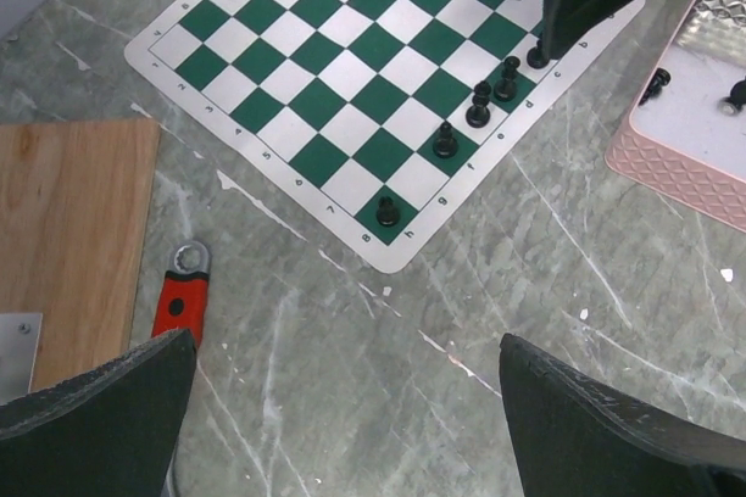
Suppose a camera move to centre the pinkish-rimmed metal tray @ (x=724, y=146) is too large. Which side of centre will the pinkish-rimmed metal tray @ (x=724, y=146) end up on, right or left? Answer in JSON. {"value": "left"}
Assuming x increases rightward, does the wooden plank @ (x=17, y=228) have a smaller x-coordinate than the image's centre pixel? Answer in JSON. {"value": "yes"}
In a sideways sweep starting at the far left edge of the camera view, does the gripper line up with the wooden plank @ (x=17, y=228) after or before its current spot? Answer in JSON. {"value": "before"}
